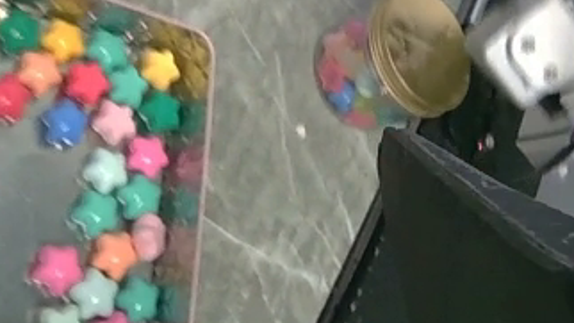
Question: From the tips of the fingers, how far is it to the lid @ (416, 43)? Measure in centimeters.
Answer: roughly 32.4 centimeters

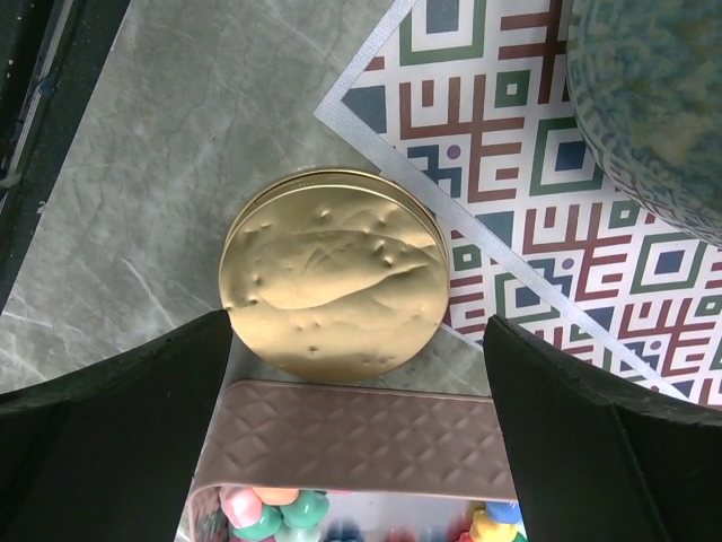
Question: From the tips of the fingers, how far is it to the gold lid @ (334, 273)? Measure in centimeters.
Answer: roughly 1.9 centimeters

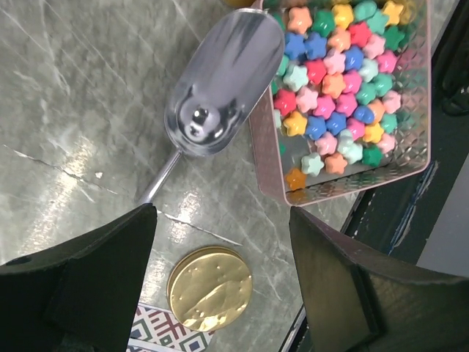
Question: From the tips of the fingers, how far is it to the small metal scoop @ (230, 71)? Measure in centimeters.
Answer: roughly 10.9 centimeters

